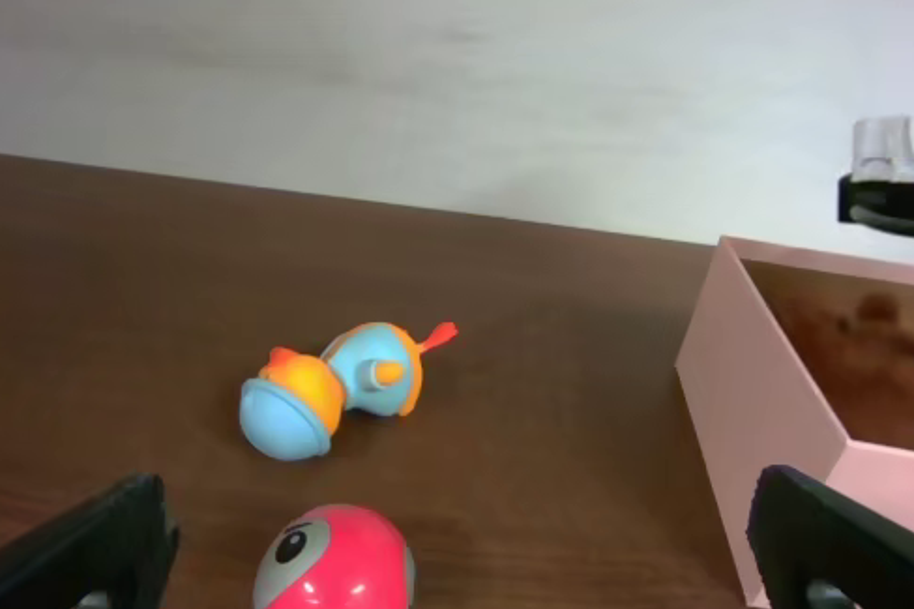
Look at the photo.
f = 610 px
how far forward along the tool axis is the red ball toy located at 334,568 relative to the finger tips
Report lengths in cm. 7.6 cm
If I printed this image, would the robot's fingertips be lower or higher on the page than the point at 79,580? Higher
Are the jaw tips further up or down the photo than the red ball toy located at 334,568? Up
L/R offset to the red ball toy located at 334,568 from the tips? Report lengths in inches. Left 1.8 in
